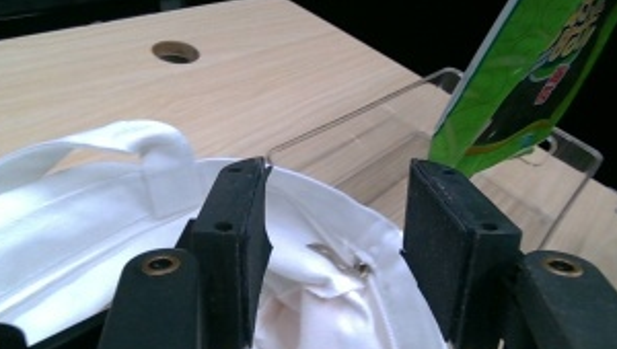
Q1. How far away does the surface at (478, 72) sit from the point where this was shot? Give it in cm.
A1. It's 18.0 cm away.

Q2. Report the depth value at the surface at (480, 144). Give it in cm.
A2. Somewhere near 20.1 cm.

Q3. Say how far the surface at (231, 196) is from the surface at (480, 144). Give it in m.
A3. approx 0.144 m

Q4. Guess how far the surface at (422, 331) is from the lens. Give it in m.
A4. Depth: 0.187 m.

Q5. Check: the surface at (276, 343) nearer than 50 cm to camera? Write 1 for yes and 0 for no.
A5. 1

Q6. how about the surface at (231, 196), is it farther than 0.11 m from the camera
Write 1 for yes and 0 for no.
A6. 0

